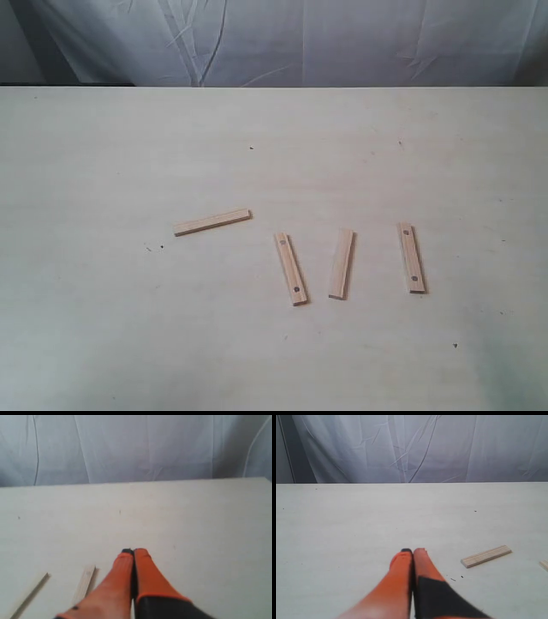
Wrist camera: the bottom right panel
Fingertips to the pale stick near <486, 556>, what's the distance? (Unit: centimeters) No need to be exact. 32 cm
